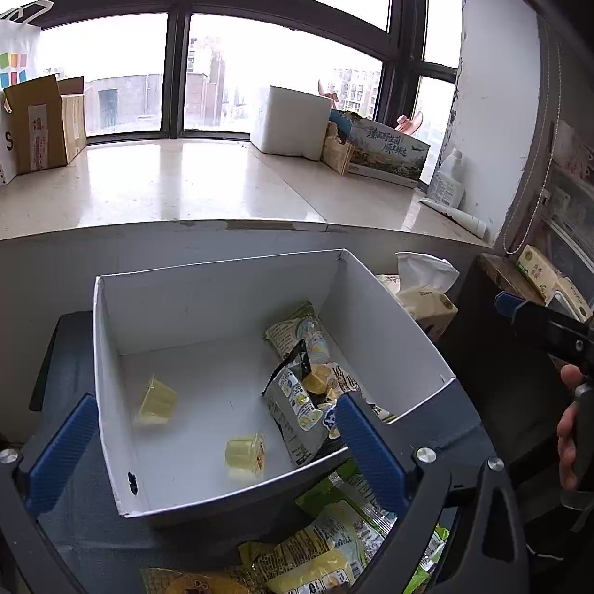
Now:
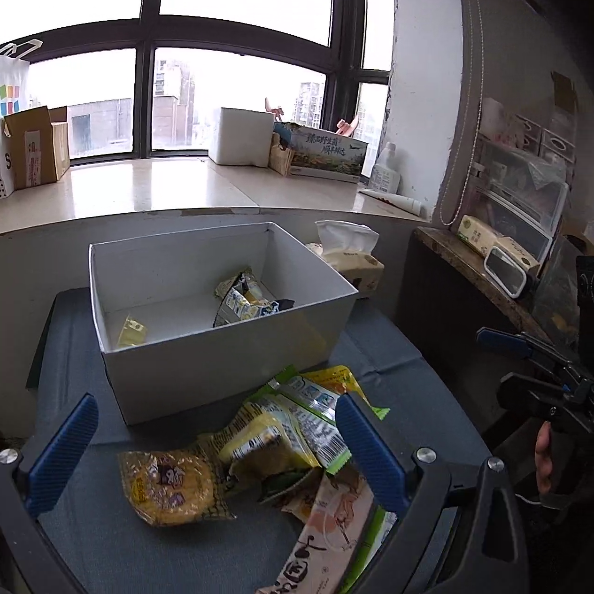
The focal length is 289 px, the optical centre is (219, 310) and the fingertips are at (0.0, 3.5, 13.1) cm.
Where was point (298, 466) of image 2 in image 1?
out of view
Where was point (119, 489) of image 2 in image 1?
out of view
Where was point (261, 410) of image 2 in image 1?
[328, 544]
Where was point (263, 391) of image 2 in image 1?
[322, 491]
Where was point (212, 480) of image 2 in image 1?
out of view
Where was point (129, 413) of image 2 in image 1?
[155, 513]
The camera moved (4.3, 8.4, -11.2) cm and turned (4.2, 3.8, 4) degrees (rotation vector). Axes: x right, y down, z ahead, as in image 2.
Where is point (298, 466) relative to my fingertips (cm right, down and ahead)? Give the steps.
In image 1: out of view, so can't triangulate
Depth by eye ≈ 21.0 cm
Right of the camera ≈ 6.7 cm
Down from the camera ≈ 13.1 cm
From the fingertips = (right, down, depth) − fingertips = (6.7, 13.1, 21.0) − (0.0, 3.5, 13.1) = (6.7, 9.6, 7.9) cm
Between the fingers? no
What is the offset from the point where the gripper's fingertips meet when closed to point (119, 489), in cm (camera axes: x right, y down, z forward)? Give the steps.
In image 1: out of view, so can't triangulate
Depth by eye ≈ 23.2 cm
Right of the camera ≈ -9.8 cm
Down from the camera ≈ 17.5 cm
From the fingertips = (right, down, depth) − fingertips = (-9.8, 17.5, 23.2) − (0.0, 3.5, 13.1) = (-9.8, 14.0, 10.1) cm
Between the fingers? no
